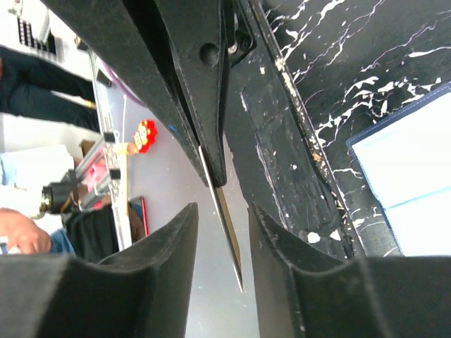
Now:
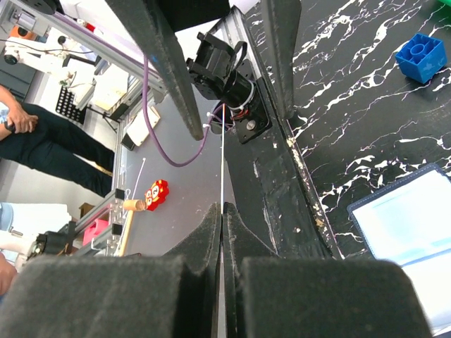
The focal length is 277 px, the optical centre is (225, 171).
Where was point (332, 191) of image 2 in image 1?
[329, 123]
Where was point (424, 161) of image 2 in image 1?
[438, 80]
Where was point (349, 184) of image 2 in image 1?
[348, 114]
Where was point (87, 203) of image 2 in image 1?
[85, 139]
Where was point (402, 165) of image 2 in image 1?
[410, 87]
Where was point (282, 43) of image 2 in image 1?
moved
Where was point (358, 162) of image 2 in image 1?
[358, 86]
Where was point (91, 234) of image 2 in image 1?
[93, 180]
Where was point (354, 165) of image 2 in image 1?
[353, 91]
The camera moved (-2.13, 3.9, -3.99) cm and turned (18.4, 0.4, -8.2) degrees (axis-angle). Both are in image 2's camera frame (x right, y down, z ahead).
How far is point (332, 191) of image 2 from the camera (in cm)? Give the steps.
In image 1: (329, 123)
Lens distortion: small
Without the rotation = (329, 123) rotated by (-18.4, -0.4, 8.2) degrees = (327, 228)
Shift in y = 228 - 191 = 37 px
Pixels from centre = 228 - 171 = 57 px
Depth = (focal length * move down - pixels from centre * move ahead) / shift = (277 * 3.9 - 57 * (-3.99)) / 37 = (1080.3 - (-227.43)) / 37 = 1307.73 / 37 = 35.3 cm
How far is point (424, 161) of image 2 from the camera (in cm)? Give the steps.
In image 1: (438, 80)
Lens distortion: small
Without the rotation = (438, 80) rotated by (-18.4, -0.4, 8.2) degrees = (432, 201)
Shift in y = 201 - 161 = 40 px
Pixels from centre = 201 - 171 = 30 px
Depth = (focal length * move down - pixels from centre * move ahead) / shift = (277 * 3.9 - 30 * (-3.99)) / 40 = (1080.3 - (-119.7)) / 40 = 1200 / 40 = 30.0 cm
